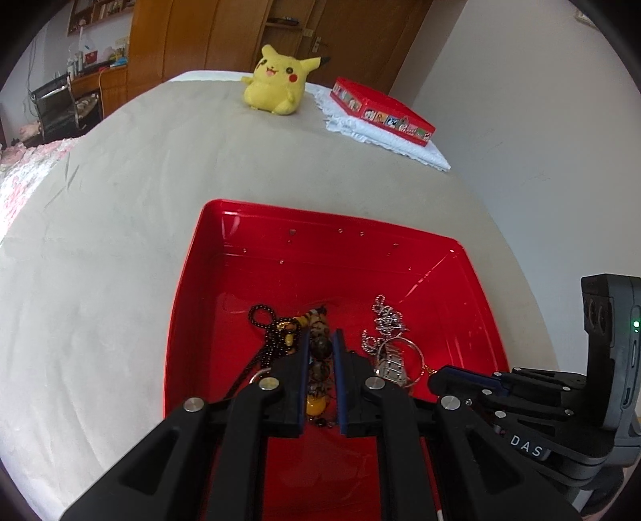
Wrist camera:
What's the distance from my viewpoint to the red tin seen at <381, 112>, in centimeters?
48.3 centimeters

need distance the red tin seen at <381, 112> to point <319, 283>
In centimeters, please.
48.6 centimeters

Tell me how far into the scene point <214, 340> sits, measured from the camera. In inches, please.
6.9 inches

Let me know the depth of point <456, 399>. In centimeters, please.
6.5 centimeters

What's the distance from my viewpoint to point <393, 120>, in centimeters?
50.4 centimeters

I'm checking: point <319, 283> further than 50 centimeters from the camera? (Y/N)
N

